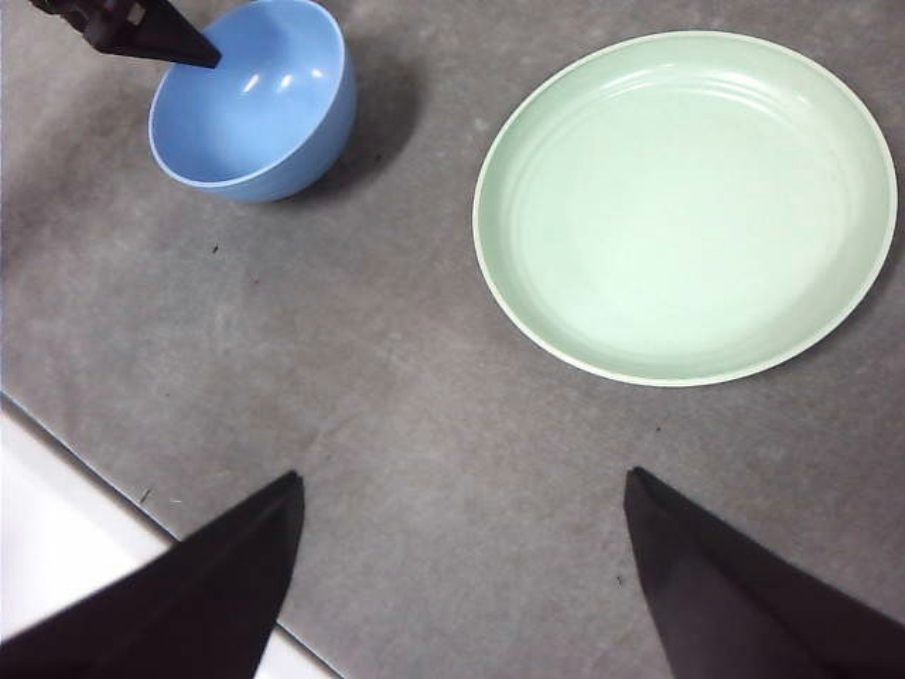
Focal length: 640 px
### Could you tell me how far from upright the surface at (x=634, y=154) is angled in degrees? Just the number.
87

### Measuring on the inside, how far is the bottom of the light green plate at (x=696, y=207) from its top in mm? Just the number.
21

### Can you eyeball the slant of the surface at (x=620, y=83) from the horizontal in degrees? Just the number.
40

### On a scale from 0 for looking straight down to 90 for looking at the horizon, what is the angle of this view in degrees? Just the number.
25

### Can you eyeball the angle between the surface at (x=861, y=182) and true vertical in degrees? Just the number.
38

